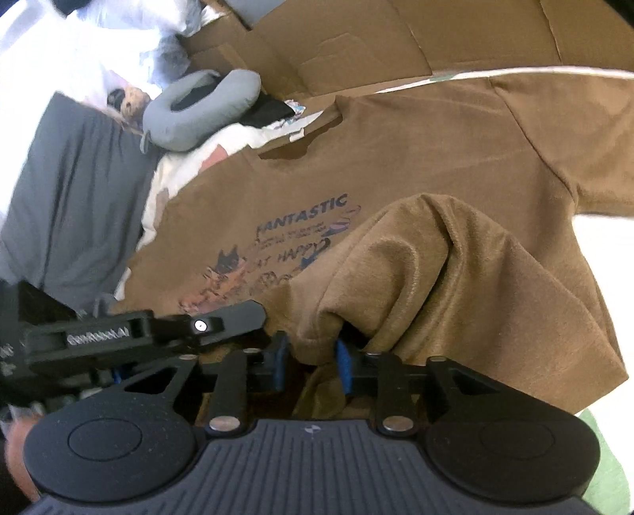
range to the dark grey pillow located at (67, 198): 19 inches
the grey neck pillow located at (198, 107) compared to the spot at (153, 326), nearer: The spot at (153, 326)
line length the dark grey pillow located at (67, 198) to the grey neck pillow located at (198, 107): 15 inches
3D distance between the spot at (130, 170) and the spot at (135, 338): 23 inches
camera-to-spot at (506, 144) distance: 7 inches
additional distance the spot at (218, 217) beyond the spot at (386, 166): 6 inches
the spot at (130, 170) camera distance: 21 inches
